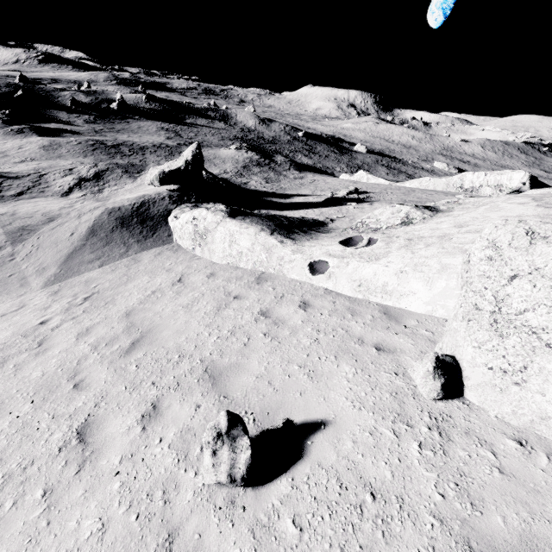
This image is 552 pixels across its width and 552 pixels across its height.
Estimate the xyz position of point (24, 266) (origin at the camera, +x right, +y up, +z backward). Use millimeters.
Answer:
(-10945, 394, -12016)

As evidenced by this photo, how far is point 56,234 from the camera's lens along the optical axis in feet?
44.9

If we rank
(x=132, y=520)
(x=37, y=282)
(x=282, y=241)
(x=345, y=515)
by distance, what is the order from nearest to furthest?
1. (x=345, y=515)
2. (x=132, y=520)
3. (x=282, y=241)
4. (x=37, y=282)

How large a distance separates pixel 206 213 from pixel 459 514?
11.4m

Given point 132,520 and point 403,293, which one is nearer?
point 132,520

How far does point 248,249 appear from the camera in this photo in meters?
10.4

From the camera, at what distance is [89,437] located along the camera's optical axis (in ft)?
14.4

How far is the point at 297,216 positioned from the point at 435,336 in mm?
11821

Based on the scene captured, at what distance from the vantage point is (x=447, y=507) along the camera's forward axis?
9.24 ft

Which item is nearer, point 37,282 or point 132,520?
point 132,520

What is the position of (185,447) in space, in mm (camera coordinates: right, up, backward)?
(-1294, -2458, -3963)

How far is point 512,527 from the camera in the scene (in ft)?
8.53

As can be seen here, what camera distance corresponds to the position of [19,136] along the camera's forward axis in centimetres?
4406

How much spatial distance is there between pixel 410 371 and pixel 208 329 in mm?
4494

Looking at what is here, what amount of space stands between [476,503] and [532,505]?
19.6 inches

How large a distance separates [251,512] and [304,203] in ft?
71.4

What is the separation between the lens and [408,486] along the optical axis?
3041 mm

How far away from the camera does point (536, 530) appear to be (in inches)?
101

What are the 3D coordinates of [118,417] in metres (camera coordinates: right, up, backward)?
(-2.66, -2.38, -4.66)

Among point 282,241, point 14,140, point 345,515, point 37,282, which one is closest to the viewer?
point 345,515

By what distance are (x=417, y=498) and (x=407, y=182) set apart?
35.9 meters

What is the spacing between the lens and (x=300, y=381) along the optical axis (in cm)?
476

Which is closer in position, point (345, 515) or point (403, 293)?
point (345, 515)
